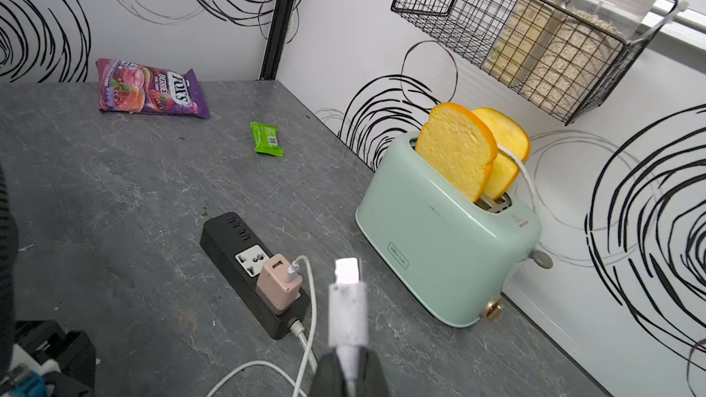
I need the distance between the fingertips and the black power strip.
36.2 centimetres
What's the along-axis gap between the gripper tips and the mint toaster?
29.5 centimetres
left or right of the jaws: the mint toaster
Right
